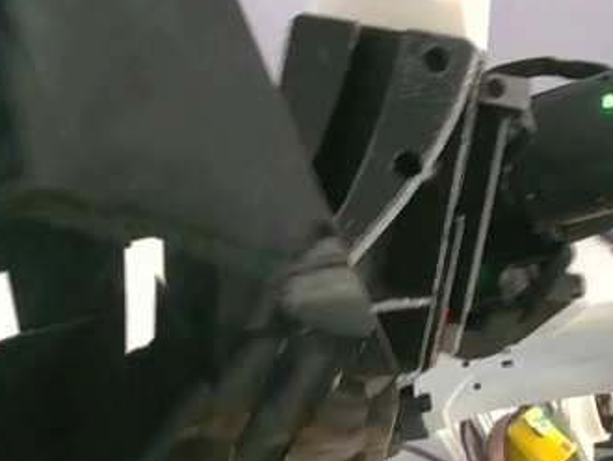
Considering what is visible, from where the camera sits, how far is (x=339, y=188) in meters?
0.20

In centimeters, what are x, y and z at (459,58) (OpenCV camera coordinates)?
(4.4, -5.0, 20.6)

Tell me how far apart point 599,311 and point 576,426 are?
37.23 inches

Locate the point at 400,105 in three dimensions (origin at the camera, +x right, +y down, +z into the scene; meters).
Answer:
(0.027, -0.036, 0.206)

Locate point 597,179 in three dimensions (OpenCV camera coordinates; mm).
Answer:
(111, -20, 266)

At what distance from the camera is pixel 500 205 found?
285mm

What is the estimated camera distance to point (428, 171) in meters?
0.21

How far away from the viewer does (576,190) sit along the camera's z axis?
0.27m

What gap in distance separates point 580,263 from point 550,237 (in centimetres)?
8.0

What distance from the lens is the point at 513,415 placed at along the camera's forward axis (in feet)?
3.35

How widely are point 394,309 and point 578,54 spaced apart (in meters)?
0.57

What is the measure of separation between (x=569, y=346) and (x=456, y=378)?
82 millimetres

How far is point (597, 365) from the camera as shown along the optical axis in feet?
1.55

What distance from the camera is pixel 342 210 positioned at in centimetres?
19.8

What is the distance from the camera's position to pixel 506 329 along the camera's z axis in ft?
1.12

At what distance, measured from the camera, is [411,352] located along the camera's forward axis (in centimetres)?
22.0

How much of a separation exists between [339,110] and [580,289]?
200 mm

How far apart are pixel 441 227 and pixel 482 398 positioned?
324mm
